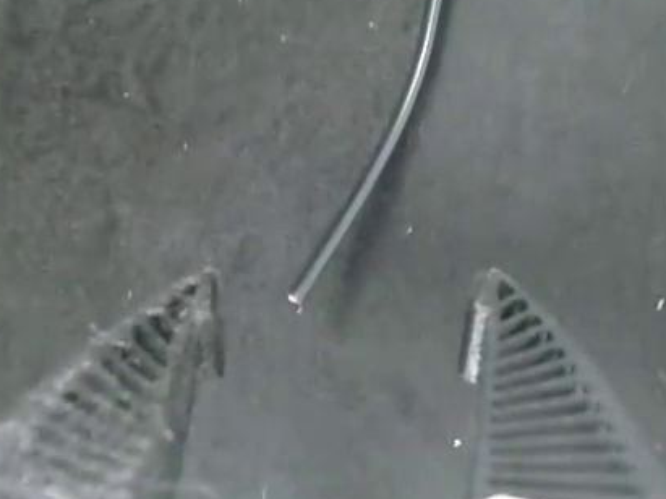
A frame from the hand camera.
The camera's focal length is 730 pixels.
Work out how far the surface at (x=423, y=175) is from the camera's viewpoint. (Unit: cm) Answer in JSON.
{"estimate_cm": 16.8}
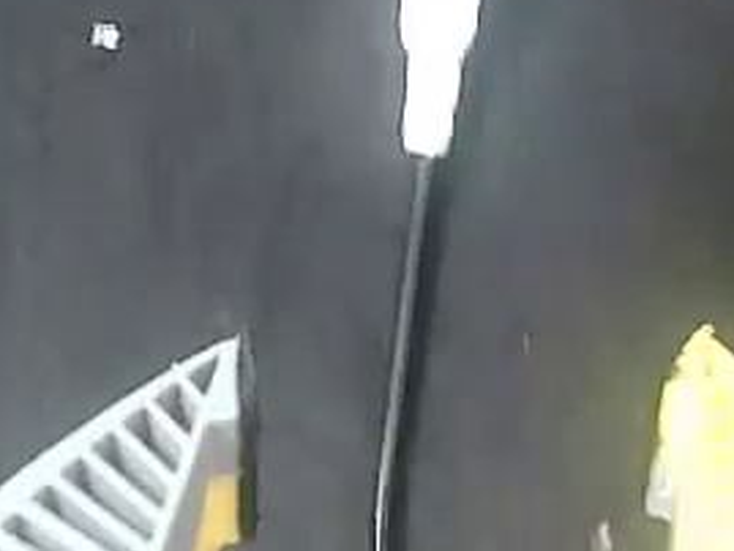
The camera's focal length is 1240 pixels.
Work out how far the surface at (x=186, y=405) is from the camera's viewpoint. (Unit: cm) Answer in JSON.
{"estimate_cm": 11.7}
